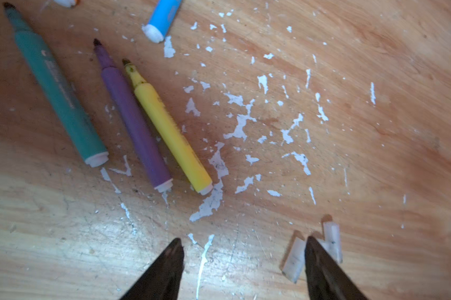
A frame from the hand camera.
<question>Camera's view: is leftward or rightward the way to push the green pen at 39,58 so it ends up touching the blue pen at 155,29?</question>
<answer>rightward</answer>
<question>If the arm adds an item to the right end of the row formed by the blue pen at 155,29 and the green pen at 39,58, which one does it go next to, the green pen at 39,58 or the blue pen at 155,29?</question>
<answer>the blue pen</answer>
